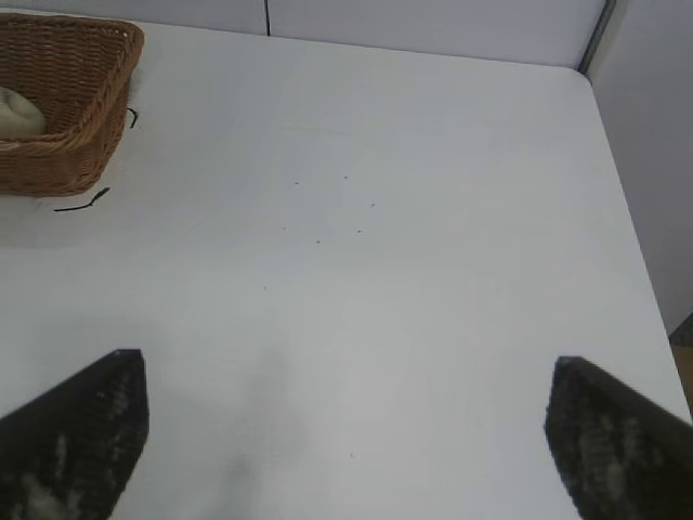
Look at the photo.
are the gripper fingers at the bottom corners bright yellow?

No, the gripper fingers are dark, close to black.

How far does point [164, 407] sit from the basket located at [65, 153] (centimeters)?

21.7 cm

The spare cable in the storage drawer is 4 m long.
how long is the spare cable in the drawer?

The spare cable is 4 m long.

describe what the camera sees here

A mostly empty white tabletop with a brown wicker basket holding a pale object at the upper left, and two dark gripper fingers at the bottom corners.

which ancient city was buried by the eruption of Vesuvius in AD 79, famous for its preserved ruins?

Pompeii

Which of point [200, 101] and point [240, 452] is the camera farther from?

point [200, 101]

Quick one: the basket located at [65, 153] or point [675, 218], which is farther out from the camera?

point [675, 218]

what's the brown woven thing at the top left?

It's a wicker basket.

